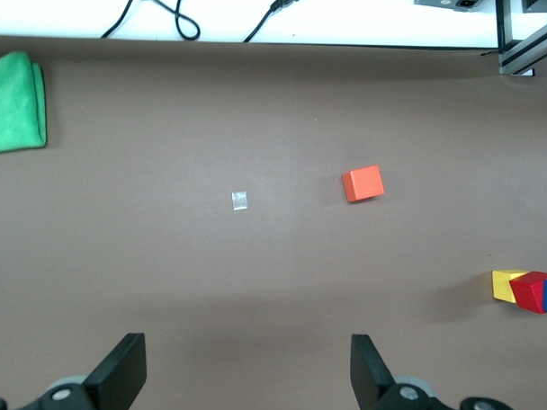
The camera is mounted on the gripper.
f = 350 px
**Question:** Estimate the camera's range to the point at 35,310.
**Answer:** The point at 35,310 sits about 561 millimeters away.

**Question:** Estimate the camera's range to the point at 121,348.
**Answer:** The point at 121,348 sits about 132 millimeters away.

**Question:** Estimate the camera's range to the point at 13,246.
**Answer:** The point at 13,246 sits about 566 millimeters away.

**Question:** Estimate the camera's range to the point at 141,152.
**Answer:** The point at 141,152 sits about 595 millimeters away.

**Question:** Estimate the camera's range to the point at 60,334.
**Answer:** The point at 60,334 sits about 562 millimeters away.

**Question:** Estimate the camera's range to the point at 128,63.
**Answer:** The point at 128,63 sits about 604 millimeters away.

